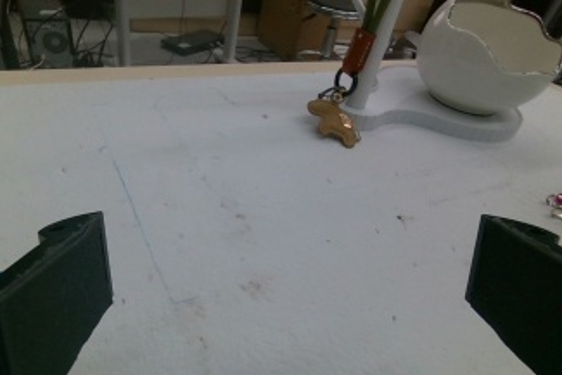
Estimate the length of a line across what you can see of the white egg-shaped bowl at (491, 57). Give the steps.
Physical span ≈ 12.6 cm
Edge pixels: (423, 37), (552, 80)
Span in the image = √((552 - 423)² + (80 - 37)²) = 136 px
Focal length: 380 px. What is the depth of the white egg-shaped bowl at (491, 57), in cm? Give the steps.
Distance from the camera = focal length · physical span / span in the image = 380 · 12.6 / 136 = 35.2 cm
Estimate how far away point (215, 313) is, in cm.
18.4
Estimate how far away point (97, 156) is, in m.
0.26
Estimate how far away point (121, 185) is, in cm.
24.4
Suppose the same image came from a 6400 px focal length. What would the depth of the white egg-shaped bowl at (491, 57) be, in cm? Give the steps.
Distance from the camera = focal length · physical span / span in the image = 6400 · 12.6 / 136 = 592.9 cm
